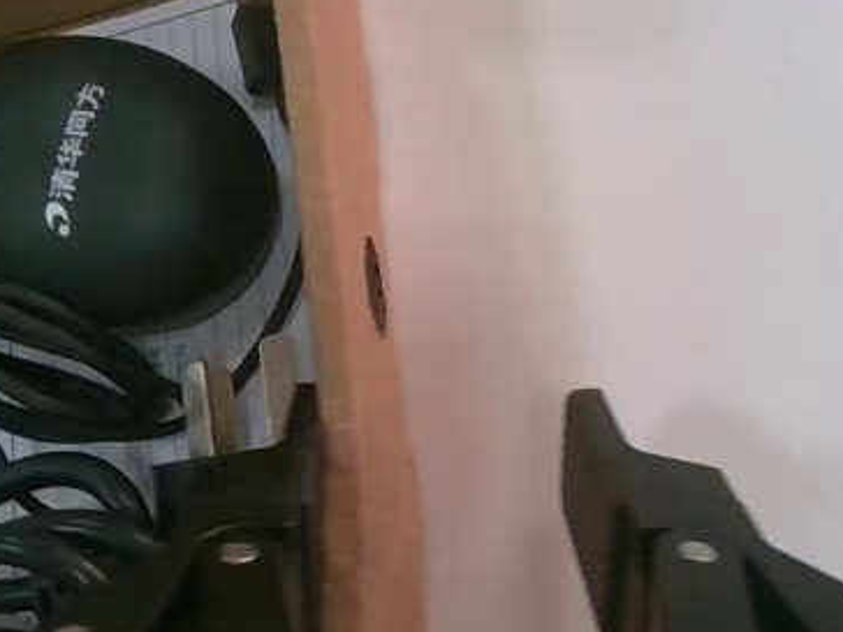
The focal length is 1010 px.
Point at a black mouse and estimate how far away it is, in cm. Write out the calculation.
Pixel: (63, 160)
Edge pixels: (37, 290), (107, 40)
Size in pixels = √((107 - 37)² + (290 - 40)²) = 260 px
True size ≈ 5.0 cm
Distance from the camera = focal length · true size / size in pixels = 1010 · 5.0 / 260 = 19.4 cm
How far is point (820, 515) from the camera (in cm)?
17.2
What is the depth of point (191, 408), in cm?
19.2
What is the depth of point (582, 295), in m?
0.19
